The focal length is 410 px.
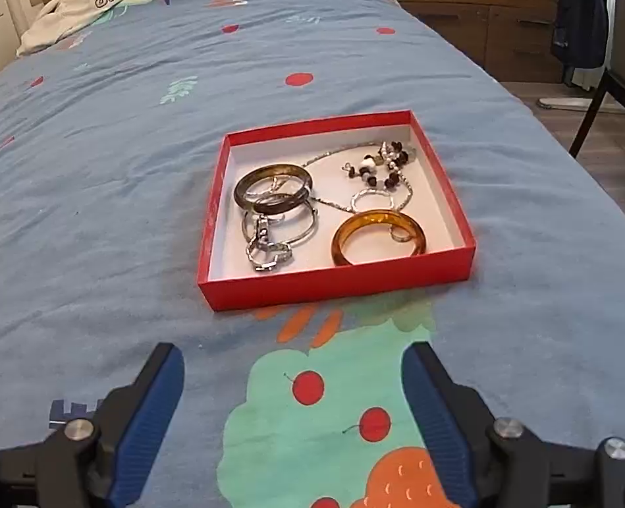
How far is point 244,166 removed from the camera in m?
0.432

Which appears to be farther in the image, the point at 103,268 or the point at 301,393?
the point at 103,268

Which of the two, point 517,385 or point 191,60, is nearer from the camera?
point 517,385

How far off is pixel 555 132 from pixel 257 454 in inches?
61.86

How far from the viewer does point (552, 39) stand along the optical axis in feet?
4.252

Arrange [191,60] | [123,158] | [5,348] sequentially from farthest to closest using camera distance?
[191,60] → [123,158] → [5,348]

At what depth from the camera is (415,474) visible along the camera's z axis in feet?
0.696

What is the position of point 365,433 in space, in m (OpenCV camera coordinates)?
(0.034, 0.111, 0.232)

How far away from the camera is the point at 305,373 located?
0.264m

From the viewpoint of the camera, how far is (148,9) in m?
1.132

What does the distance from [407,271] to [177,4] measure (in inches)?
51.35

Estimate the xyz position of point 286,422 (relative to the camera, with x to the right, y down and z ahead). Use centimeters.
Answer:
(-1.6, 10.8, 24.3)

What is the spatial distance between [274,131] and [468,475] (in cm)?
39.7

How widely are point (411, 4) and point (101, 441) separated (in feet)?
5.661

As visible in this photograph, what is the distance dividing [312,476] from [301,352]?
0.286ft

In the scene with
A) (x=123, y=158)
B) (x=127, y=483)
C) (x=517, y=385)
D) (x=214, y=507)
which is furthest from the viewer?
(x=123, y=158)

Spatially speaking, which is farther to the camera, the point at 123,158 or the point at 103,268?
the point at 123,158

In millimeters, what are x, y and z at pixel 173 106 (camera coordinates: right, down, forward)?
(-210, -224, 562)

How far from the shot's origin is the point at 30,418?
0.246m

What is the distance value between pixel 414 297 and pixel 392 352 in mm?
48

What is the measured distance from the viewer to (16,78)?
90.8cm

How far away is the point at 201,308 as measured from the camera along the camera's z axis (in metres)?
0.306

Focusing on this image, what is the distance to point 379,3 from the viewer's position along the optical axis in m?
0.960
